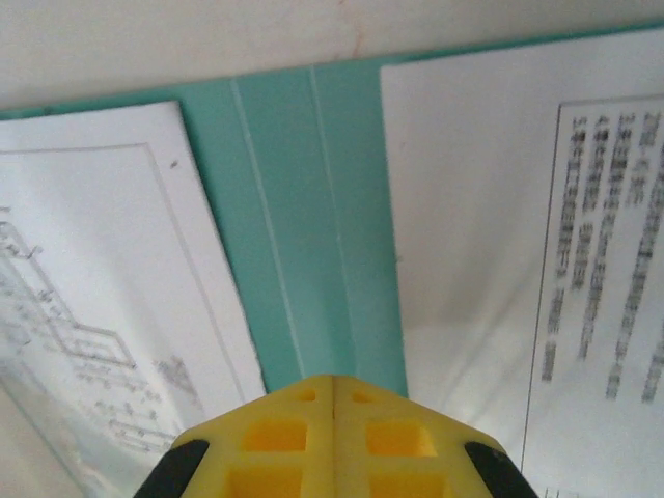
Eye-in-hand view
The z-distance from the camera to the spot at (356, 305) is 4.4 inches.
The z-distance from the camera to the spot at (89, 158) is 4.8 inches.
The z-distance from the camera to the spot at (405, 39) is 2.9 inches.
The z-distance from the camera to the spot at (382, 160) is 3.4 inches.
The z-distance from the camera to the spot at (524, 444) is 4.5 inches.
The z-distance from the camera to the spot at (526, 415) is 4.3 inches.
